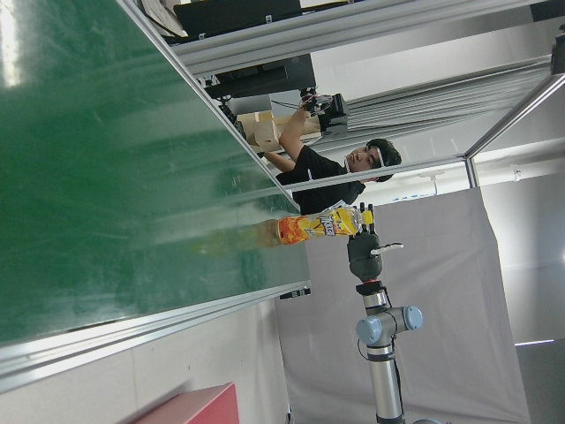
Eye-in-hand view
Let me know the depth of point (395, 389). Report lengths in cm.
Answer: 118.7
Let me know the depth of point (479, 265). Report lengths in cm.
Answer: 162.4
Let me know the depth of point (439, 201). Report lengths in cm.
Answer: 169.3
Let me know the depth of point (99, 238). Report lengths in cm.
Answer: 24.6
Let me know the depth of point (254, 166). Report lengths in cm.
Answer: 81.4
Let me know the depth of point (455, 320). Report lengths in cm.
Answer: 160.5
